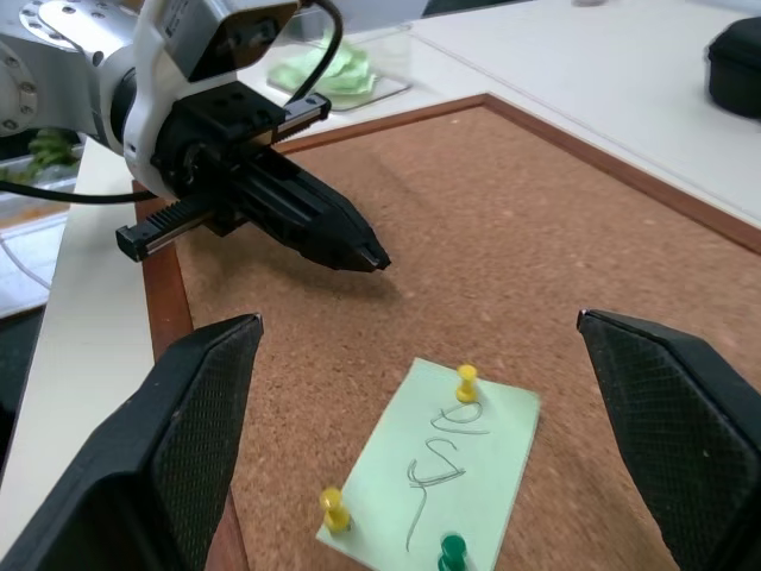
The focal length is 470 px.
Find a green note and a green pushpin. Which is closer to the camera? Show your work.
Green note: at (436, 470), depth ~ 15.3 cm
Green pushpin: at (453, 544), depth ~ 12.6 cm
Depths: 12.6 < 15.3
Answer: green pushpin
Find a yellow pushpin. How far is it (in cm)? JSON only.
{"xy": [337, 520], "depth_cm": 13.6}
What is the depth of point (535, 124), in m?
0.353
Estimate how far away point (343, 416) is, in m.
0.170
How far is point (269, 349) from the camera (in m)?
0.197
